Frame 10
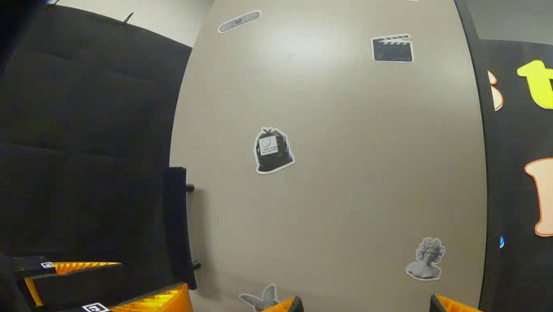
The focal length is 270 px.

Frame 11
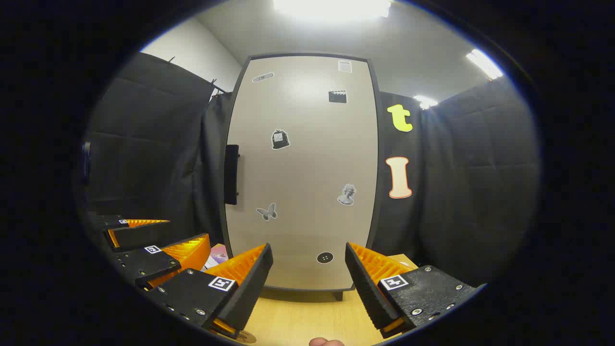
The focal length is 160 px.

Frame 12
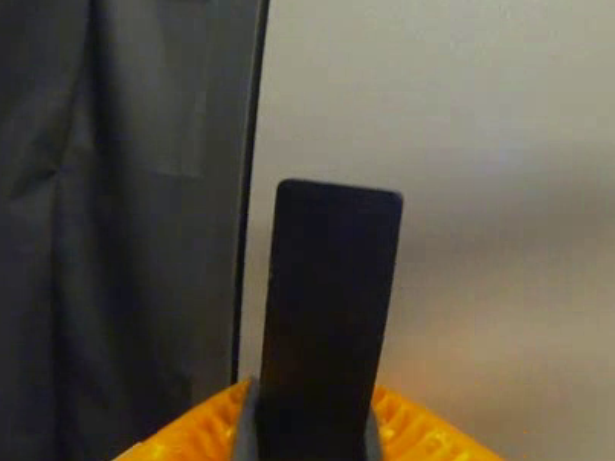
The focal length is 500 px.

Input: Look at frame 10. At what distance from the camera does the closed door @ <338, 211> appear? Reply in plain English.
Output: The depth of the closed door @ <338, 211> is 9.3 inches.
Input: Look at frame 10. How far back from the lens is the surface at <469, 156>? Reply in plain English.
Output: The surface at <469, 156> sits 8.1 inches from the camera.
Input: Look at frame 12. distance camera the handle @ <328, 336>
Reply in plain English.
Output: The handle @ <328, 336> has a depth from the camera of 4.3 inches.
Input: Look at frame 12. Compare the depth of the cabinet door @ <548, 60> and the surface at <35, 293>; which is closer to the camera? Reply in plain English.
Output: Comparing how far the cabinet door @ <548, 60> and the surface at <35, 293> are from the camera, the nearer is the cabinet door @ <548, 60>.
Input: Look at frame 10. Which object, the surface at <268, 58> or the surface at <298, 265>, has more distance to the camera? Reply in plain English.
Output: For the surface at <268, 58> versus the surface at <298, 265>, the deeper object is the surface at <268, 58>.
